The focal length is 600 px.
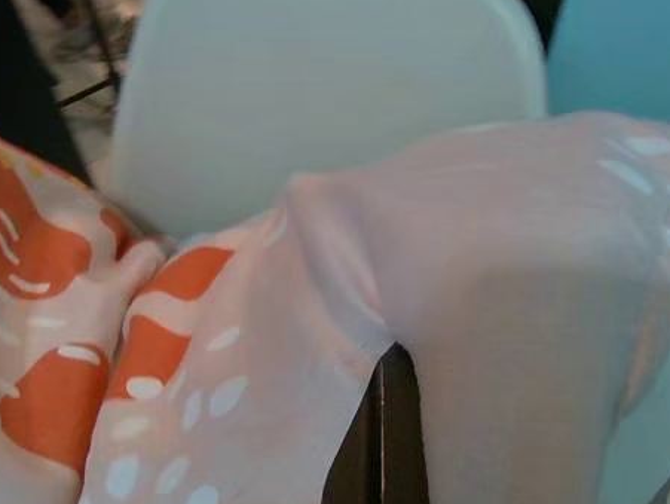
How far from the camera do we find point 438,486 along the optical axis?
0.203ft

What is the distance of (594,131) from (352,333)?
0.07 meters

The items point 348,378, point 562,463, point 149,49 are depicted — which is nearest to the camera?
point 562,463

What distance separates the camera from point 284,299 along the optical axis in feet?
0.44

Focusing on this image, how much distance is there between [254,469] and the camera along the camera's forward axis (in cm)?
11.7

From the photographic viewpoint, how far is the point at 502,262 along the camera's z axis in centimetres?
7.7

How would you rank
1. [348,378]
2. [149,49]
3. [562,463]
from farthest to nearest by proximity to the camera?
1. [149,49]
2. [348,378]
3. [562,463]

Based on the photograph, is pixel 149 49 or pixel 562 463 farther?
pixel 149 49

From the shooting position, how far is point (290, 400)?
0.389 feet

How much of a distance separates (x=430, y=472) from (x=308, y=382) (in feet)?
0.18

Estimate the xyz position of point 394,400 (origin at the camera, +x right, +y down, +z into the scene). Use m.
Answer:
(0.007, 0.017, 0.068)

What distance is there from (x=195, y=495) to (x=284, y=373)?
1.27 inches

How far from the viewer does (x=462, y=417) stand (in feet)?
0.21

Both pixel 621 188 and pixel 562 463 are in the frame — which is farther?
pixel 621 188

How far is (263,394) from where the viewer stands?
0.13m

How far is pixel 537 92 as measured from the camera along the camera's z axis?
11.61 inches

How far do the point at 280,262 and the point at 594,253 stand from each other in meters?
0.08

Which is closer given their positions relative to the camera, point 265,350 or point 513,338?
point 513,338

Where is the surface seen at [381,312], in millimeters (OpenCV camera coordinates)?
(7, 10, 96)

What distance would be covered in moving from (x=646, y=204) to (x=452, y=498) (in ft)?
0.24

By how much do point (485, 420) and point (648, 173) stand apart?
0.08 meters

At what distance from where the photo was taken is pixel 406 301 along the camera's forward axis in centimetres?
8.6

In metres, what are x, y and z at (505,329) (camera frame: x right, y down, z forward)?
(0.020, 0.009, 0.069)
